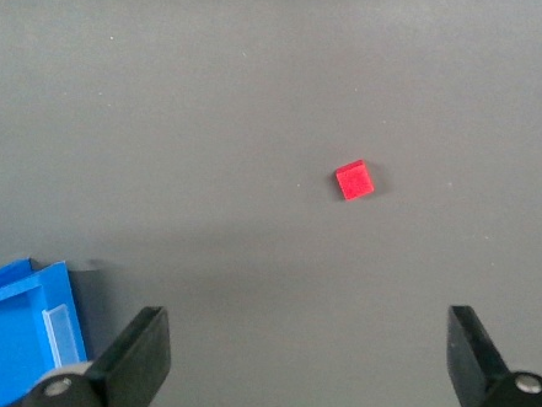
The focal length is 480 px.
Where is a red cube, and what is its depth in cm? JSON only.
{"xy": [353, 177], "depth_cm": 58.7}
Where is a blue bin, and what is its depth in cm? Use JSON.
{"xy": [5, 322], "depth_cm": 61.2}
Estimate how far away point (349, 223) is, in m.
0.618
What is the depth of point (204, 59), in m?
0.592
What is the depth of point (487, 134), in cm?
59.9
